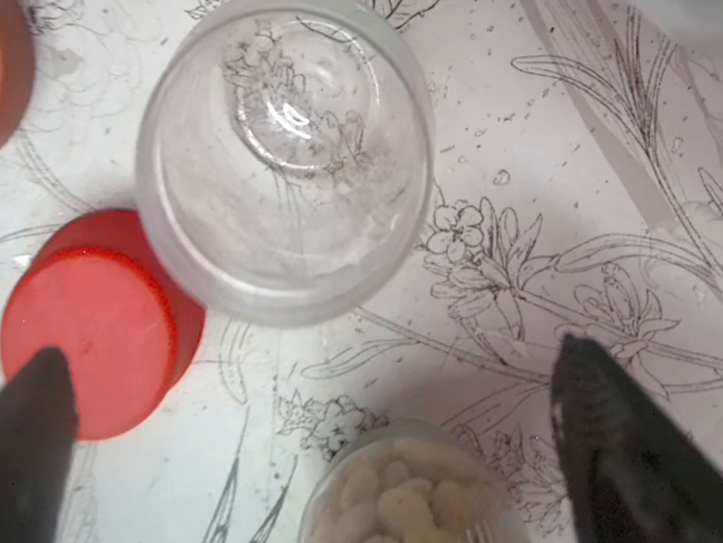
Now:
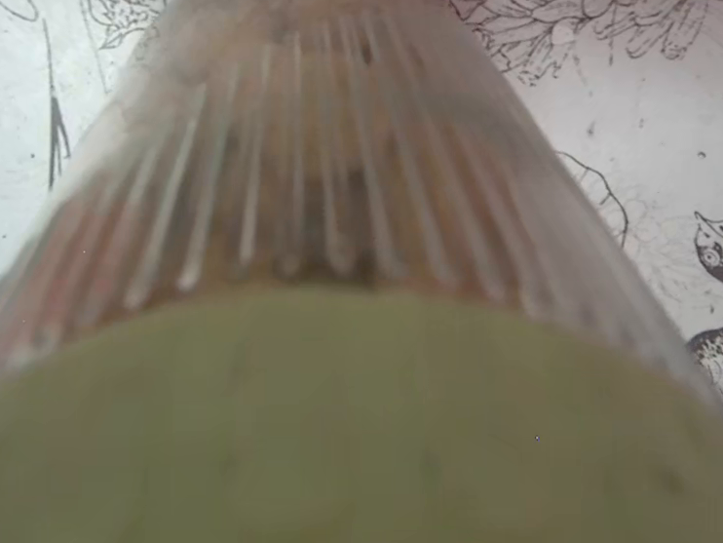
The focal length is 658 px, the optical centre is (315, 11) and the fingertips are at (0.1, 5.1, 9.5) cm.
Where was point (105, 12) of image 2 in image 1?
[287, 411]
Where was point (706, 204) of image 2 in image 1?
out of view
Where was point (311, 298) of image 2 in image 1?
out of view
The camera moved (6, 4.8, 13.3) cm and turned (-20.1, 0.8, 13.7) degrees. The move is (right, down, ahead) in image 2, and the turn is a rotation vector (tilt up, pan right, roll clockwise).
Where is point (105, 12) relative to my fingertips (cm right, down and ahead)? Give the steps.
In image 1: (287, 411)
Lens distortion: small
Corrected for the turn = (287, 411) rotated by (20.1, -0.8, -13.7) degrees = (340, 140)
Parallax in x = 340 - 105 = 235 px
Pixels from centre = 340 - 315 = 25 px
Depth = (focal length × move right - pixels from centre × move ahead) / parallax = (658 × 6 - 25 × 13.3) / 235 = (3948 - 332.5) / 235 = 3615.5 / 235 = 15.4 cm
Right of the camera = (x - centre x) × depth / focal length = (105 - 315) × 15.4 / 658 = -4.9 cm
Down from the camera = (y - centre y) × depth / focal length = (12 - 11) × 15.4 / 658 = 0.0 cm
From the fingertips = (right, down, depth) - fingertips = (-4.9, 0.0, 15.4) - (0.1, 5.1, 9.5) = (-5.0, -5.1, 5.9) cm
Between the fingers? no
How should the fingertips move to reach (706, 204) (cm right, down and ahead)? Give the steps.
In image 1: out of view, so can't triangulate
Estimated depth ≈ 18.3 cm
Right of the camera ≈ 10.9 cm
Down from the camera ≈ 5.0 cm
From the fingertips = (right, down, depth) - fingertips = (10.9, 5.0, 18.3) - (0.1, 5.1, 9.5) = (10.8, -0.1, 8.8) cm
Between the fingers? no
